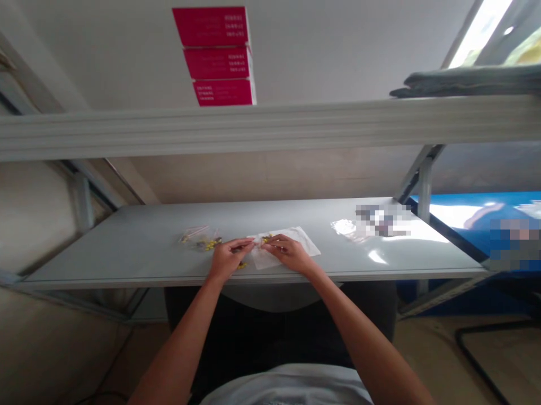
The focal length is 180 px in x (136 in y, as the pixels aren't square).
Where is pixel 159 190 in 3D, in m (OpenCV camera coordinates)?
(-0.559, -0.081, 0.913)

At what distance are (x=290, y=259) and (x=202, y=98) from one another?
1.546 ft

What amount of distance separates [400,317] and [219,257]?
0.851 meters

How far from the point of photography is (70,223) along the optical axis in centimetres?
63.7

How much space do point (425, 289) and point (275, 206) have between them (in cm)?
64.3

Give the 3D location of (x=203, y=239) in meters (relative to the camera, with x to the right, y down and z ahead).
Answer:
(-0.196, 0.145, 0.528)

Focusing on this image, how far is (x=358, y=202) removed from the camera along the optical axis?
2.177 feet

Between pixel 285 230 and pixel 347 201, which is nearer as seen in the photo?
pixel 285 230

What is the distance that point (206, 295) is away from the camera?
0.352 metres

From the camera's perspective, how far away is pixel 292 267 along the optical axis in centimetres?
39.2

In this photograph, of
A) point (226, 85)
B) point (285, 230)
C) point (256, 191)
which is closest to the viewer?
point (226, 85)

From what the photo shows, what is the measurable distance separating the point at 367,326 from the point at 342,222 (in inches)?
13.34

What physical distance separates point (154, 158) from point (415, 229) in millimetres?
1063

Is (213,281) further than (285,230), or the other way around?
(285,230)

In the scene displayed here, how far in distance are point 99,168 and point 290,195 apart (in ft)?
2.851

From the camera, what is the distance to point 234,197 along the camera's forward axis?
3.383 ft

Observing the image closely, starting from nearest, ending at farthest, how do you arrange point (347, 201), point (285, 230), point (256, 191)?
point (285, 230) < point (347, 201) < point (256, 191)

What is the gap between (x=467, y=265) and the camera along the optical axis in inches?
16.66

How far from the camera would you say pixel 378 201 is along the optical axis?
67.4cm

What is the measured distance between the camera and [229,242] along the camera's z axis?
1.419 feet

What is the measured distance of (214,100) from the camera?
0.353 meters

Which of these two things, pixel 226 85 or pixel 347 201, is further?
pixel 347 201

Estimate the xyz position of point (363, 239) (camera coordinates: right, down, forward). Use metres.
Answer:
(0.258, 0.137, 0.495)
